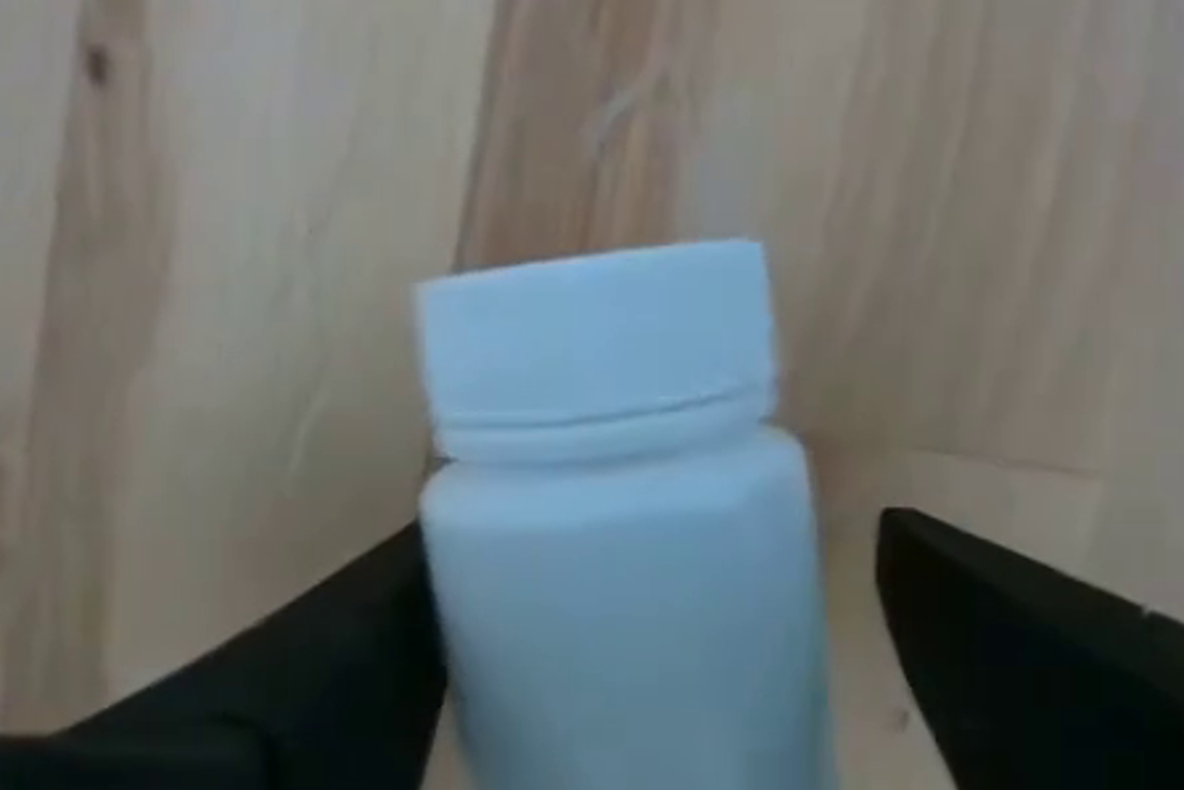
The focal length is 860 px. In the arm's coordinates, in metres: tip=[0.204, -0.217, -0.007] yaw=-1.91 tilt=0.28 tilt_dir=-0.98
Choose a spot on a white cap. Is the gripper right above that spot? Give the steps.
White cap: at (601, 339)
Spot straight below the gripper: (660, 539)
Offset right in the image: about -0.013 m
Offset up in the image: about 0.027 m
Image right, in the arm's axes = (cos(yaw), sin(yaw)) = (cos(-1.91), sin(-1.91)) = (-0.333, -0.943)
Image up, in the arm's axes = (-sin(yaw), cos(yaw)) = (0.943, -0.333)
Move = offset right * image right + offset up * image up = -0.013 * (-0.333, -0.943) + 0.027 * (0.943, -0.333) = (0.030, 0.003) m
Target = tip + move = (0.204, -0.217) + (0.030, 0.003) = (0.234, -0.214) m
Distance to move = sqrt(0.030^2 + 0.003^2) = 0.030 m
Lined up (within 0.02 m)? 0.030 >= 0.02, so no
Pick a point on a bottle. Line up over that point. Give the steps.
Bottle: at (617, 511)
Spot straight below the gripper: (660, 539)
Offset right in the image: about -0.012 m
Offset up in the image: about 0.013 m
Image right, in the arm's axes = (cos(yaw), sin(yaw)) = (cos(-1.91), sin(-1.91)) = (-0.333, -0.943)
Image up, in the arm's axes = (-sin(yaw), cos(yaw)) = (0.943, -0.333)
Move = offset right * image right + offset up * image up = -0.012 * (-0.333, -0.943) + 0.013 * (0.943, -0.333) = (0.016, 0.007) m
Target = tip + move = (0.204, -0.217) + (0.016, 0.007) = (0.220, -0.210) m
Distance to move = sqrt(0.016^2 + 0.007^2) = 0.017 m
Already lined up (within 0.02 m)? 0.017 < 0.02, so yes
